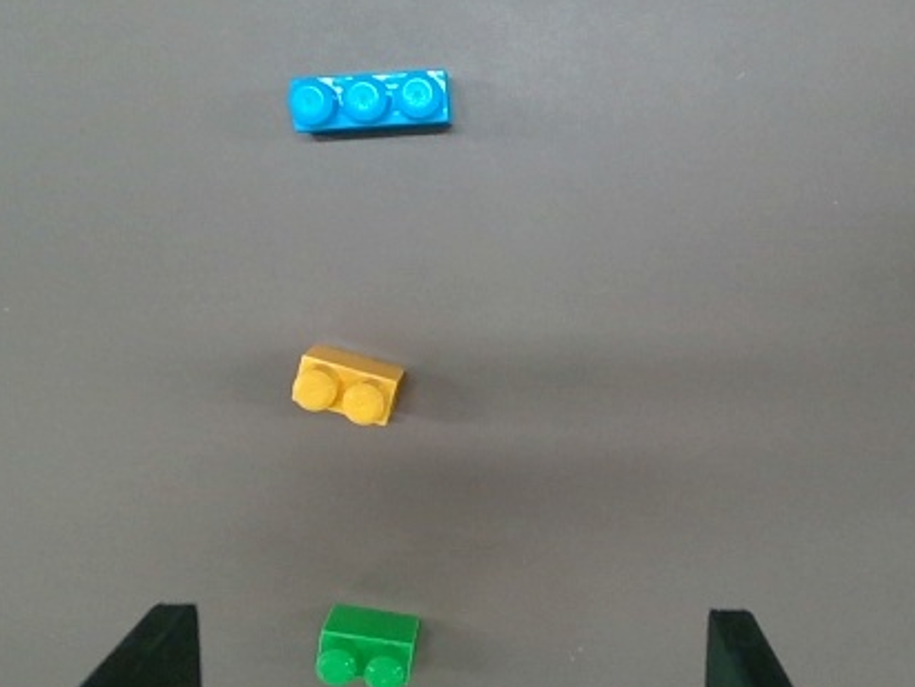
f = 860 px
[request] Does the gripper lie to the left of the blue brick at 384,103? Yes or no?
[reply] No.
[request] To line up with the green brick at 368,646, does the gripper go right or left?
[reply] Left.
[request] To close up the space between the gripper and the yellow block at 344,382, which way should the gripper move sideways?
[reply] Left.
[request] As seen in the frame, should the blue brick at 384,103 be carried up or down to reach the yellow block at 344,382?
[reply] Down.
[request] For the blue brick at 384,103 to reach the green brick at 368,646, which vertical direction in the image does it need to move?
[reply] Down.
